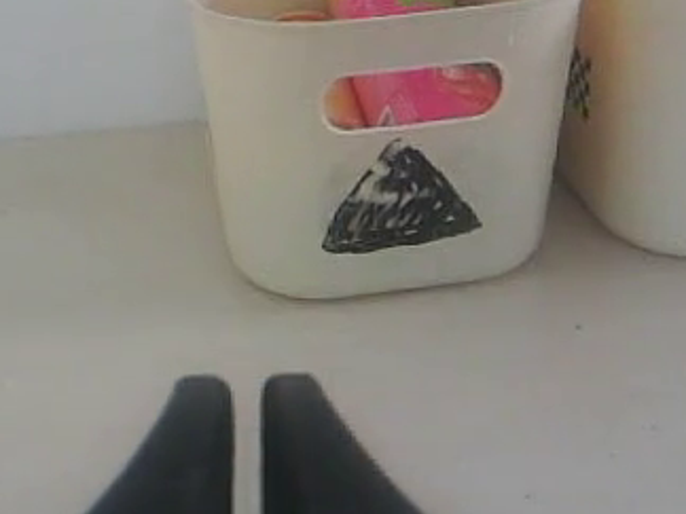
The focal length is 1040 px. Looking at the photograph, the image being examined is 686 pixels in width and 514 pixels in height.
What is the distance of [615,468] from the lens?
40.7 centimetres

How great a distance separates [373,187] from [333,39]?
77 millimetres

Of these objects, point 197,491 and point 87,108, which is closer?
point 197,491

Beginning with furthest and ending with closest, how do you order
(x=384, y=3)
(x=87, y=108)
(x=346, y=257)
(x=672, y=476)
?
(x=87, y=108) → (x=384, y=3) → (x=346, y=257) → (x=672, y=476)

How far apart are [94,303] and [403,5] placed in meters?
0.223

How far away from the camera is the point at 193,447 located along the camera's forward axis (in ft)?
0.315

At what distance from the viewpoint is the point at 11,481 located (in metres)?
0.403

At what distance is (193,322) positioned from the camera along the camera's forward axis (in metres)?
0.494

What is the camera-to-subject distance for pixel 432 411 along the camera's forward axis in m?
0.435

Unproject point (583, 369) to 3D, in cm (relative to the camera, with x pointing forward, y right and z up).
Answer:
(45.9, 10.1, -4.7)

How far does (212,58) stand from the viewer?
0.446m

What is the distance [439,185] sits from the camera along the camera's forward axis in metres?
0.473

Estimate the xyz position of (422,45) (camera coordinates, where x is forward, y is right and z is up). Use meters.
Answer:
(0.426, 0.032, 0.086)

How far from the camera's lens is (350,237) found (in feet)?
1.579

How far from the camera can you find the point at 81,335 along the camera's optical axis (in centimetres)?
48.7

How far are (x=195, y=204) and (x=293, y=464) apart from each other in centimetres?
51.5

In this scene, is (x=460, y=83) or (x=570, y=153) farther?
(x=570, y=153)

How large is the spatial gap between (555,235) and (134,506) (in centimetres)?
48.9

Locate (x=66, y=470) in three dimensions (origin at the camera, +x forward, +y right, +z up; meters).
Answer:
(0.407, -0.109, -0.084)

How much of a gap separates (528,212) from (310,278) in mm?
108

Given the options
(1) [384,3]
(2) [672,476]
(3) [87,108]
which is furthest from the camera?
(3) [87,108]

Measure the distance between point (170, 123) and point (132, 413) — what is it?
30.7 centimetres

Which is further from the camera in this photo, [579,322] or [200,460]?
[579,322]
